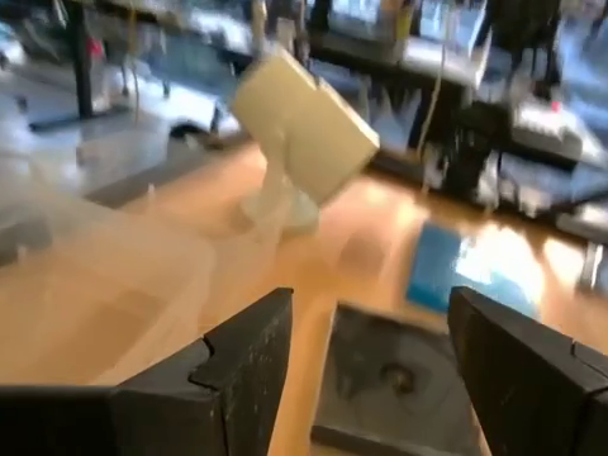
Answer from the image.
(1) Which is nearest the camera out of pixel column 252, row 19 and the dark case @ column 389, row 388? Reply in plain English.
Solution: Pretty sure it's the dark case @ column 389, row 388.
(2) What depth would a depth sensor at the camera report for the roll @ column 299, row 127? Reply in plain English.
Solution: Somewhere near 43.9 cm.
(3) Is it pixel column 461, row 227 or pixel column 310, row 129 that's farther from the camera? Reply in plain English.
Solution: It would be pixel column 461, row 227.
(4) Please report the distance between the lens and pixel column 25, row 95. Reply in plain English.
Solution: I'd estimate 296.0 cm.
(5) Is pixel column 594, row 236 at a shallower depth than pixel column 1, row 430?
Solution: No.
